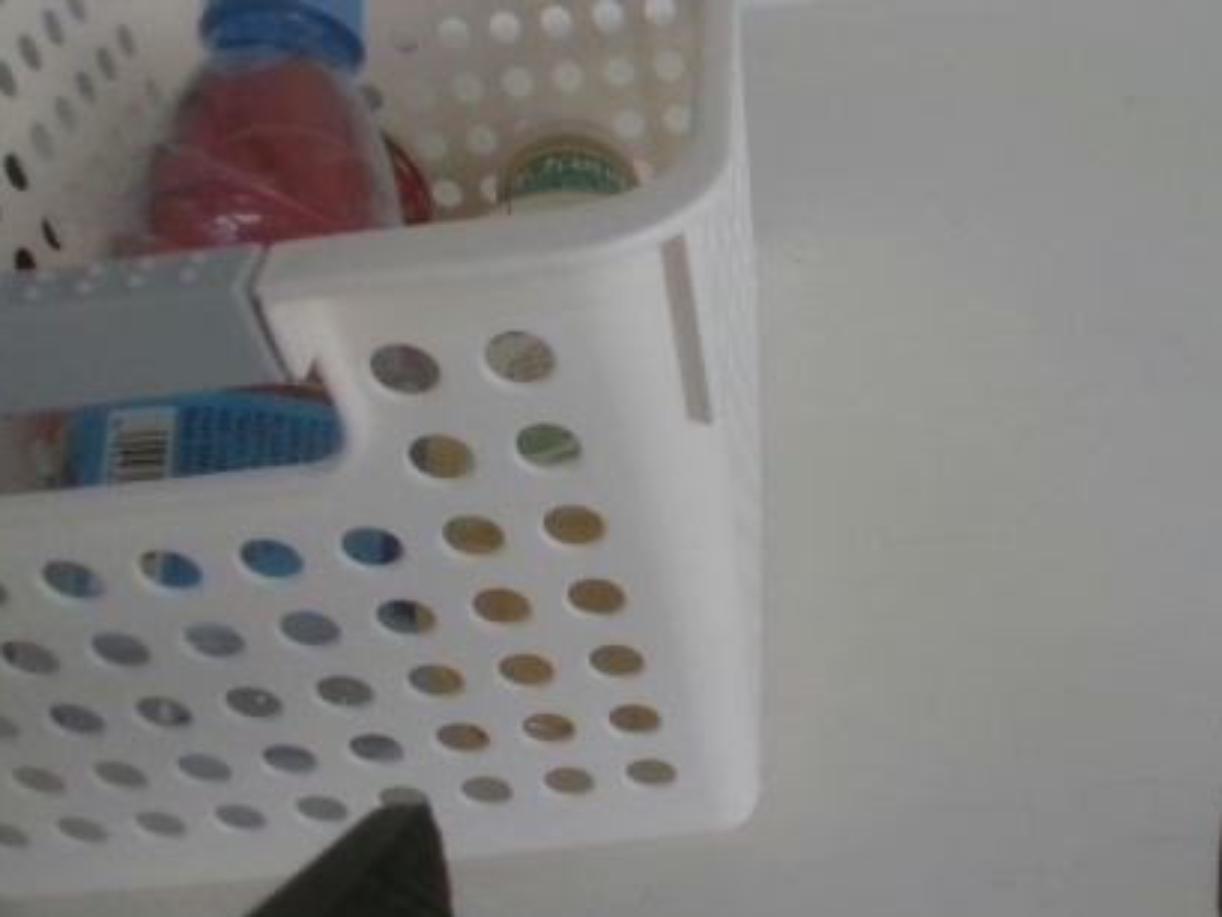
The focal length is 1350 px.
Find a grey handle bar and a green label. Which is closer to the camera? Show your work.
Grey handle bar: pixel (40, 330), depth ~ 17.5 cm
Green label: pixel (563, 171), depth ~ 36.4 cm
Compare the depths: 17.5 < 36.4
Closer to the camera: grey handle bar
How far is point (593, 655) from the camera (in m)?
0.24
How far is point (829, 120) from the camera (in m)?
0.50
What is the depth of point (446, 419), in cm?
19.6
